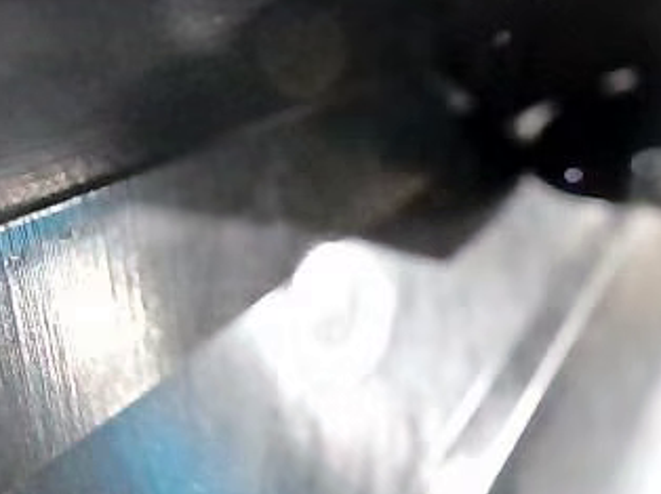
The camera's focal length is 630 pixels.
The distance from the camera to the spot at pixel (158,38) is 5.1 cm.
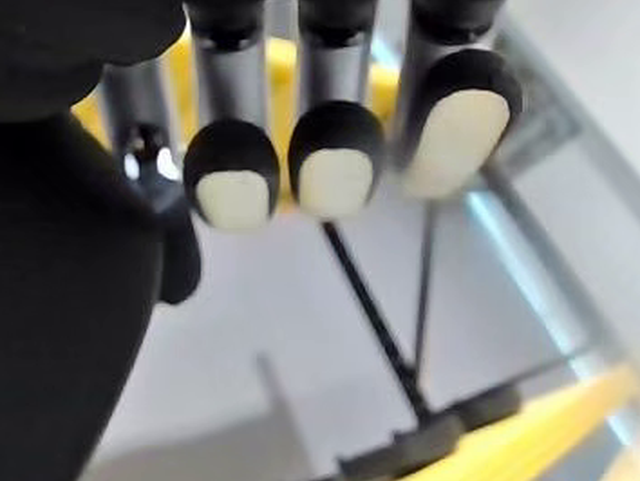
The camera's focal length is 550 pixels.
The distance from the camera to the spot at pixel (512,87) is 10.4 cm.
